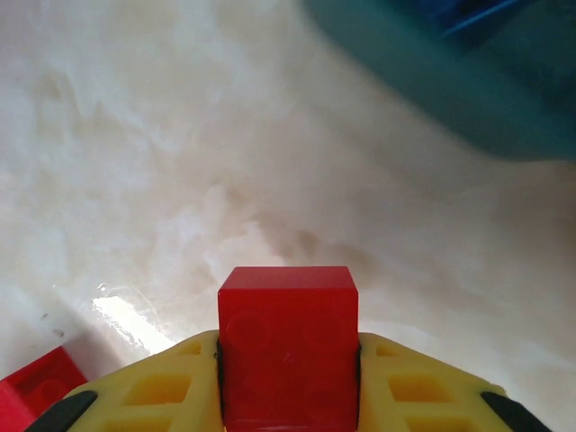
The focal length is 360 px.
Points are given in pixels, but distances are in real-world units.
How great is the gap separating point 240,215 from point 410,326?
8.9cm

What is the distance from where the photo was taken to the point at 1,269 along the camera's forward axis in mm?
160

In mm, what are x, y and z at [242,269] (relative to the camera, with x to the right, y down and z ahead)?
(-12, 14, 96)

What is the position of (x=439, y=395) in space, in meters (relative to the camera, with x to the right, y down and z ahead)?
(0.030, 0.034, 0.069)

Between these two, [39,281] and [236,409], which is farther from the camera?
[39,281]

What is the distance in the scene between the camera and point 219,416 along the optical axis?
0.080 metres

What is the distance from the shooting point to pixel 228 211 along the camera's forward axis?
155 millimetres

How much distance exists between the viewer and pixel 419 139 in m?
0.151

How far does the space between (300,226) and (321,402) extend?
8.7 centimetres

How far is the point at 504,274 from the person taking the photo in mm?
152

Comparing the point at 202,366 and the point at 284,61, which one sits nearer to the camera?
the point at 202,366

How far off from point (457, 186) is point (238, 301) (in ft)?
0.381

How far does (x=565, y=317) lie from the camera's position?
0.152 metres

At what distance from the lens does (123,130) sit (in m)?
0.156

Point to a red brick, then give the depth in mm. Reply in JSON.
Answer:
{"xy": [288, 332], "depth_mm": 76}

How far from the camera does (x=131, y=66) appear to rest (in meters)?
0.155
